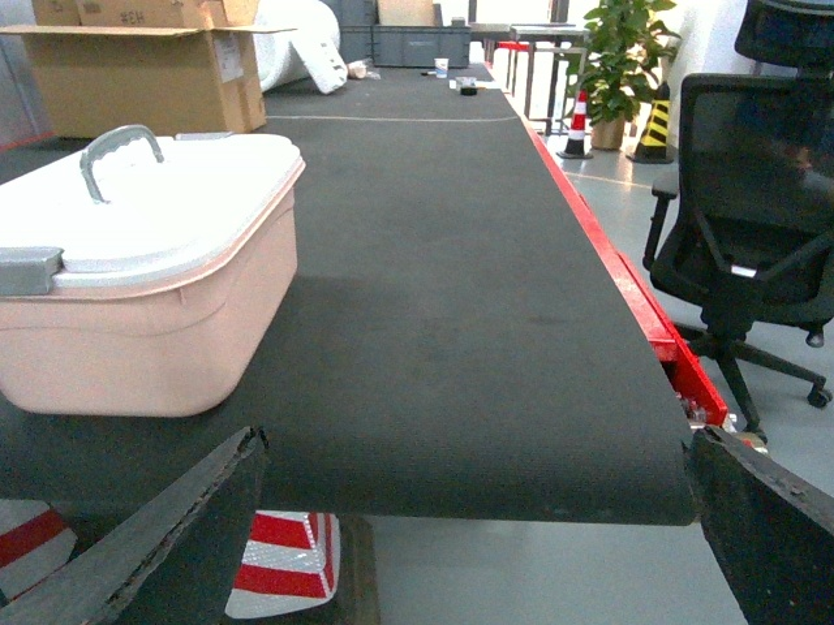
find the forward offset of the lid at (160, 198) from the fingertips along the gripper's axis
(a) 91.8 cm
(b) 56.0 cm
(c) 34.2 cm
(c)
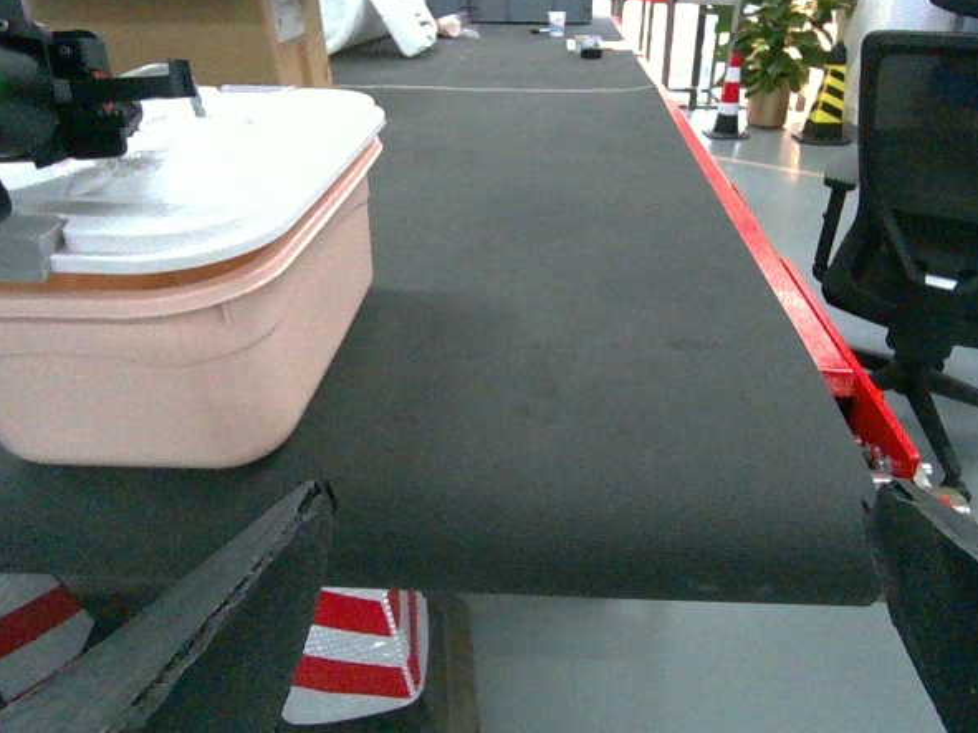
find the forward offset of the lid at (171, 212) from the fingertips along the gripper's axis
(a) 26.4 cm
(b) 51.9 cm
(a)
